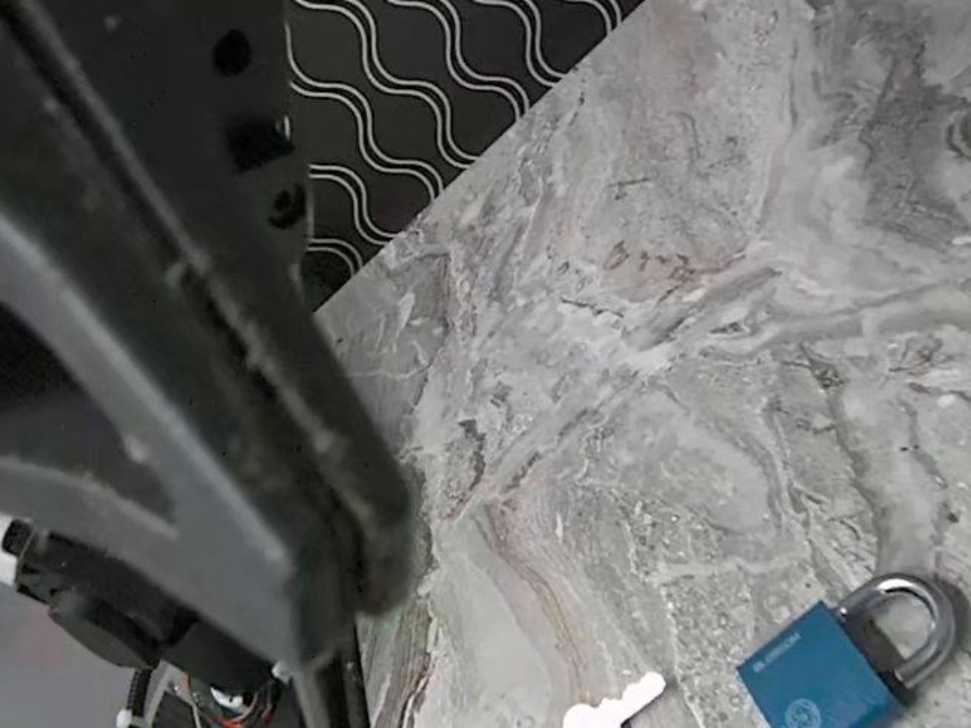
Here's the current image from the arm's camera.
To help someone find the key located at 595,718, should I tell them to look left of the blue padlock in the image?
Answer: yes
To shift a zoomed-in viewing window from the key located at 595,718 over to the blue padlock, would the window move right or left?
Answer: right
